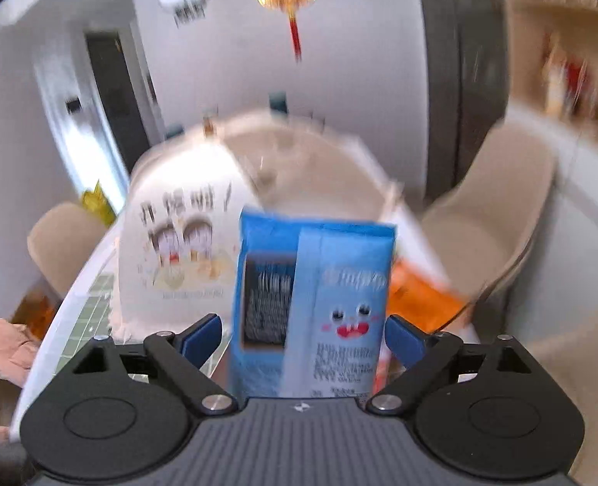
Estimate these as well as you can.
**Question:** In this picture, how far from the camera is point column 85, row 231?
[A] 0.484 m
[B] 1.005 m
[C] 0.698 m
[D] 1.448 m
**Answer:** B

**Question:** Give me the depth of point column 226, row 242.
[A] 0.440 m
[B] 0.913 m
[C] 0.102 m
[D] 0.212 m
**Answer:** A

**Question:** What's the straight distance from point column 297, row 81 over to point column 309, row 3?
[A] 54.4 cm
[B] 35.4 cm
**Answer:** A

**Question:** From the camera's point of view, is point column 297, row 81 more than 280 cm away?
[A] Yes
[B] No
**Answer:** B

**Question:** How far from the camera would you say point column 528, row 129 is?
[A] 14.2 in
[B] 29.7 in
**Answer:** B

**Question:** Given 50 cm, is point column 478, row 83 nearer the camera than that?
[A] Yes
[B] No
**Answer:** B

